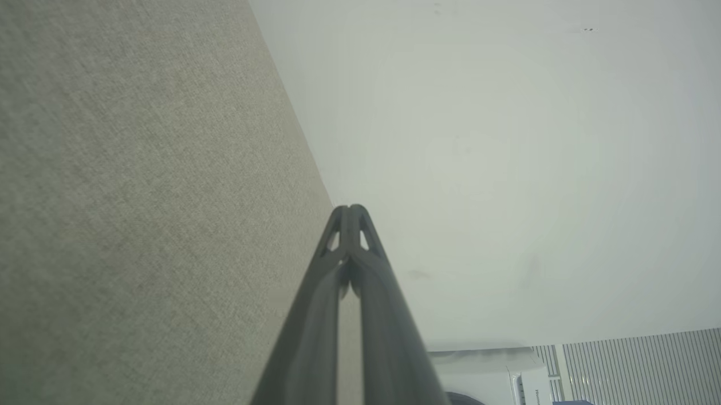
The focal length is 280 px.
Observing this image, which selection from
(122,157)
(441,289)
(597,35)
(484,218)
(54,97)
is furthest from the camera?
(441,289)

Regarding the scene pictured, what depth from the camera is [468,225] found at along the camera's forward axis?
2.568 ft

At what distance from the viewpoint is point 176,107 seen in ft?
0.58

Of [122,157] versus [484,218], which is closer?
[122,157]

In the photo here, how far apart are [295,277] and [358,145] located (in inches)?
17.12

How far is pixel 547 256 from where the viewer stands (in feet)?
2.71

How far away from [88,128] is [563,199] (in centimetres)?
87.6

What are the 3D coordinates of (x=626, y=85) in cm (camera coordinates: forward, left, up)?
(54.1, -54.7, 24.1)

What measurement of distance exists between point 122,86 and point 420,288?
3.159ft

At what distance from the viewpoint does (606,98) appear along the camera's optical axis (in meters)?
0.56

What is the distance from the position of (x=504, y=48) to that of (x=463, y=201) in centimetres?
36.7

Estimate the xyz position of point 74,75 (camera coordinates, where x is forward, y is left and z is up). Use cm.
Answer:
(12.2, 13.5, 6.0)

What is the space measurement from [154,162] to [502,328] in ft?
3.95

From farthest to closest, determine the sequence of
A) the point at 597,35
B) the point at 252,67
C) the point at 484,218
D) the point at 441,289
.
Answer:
the point at 441,289
the point at 484,218
the point at 597,35
the point at 252,67

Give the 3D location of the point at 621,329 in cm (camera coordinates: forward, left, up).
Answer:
(96.1, -92.9, -45.5)

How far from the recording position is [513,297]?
944 mm

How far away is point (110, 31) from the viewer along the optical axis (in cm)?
14.0

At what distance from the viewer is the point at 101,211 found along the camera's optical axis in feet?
0.42

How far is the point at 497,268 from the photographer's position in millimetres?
876

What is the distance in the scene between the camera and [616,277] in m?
0.84

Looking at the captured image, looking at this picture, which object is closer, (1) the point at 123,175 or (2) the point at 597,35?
(1) the point at 123,175

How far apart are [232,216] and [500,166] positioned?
0.64m

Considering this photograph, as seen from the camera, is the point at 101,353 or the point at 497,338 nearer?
the point at 101,353
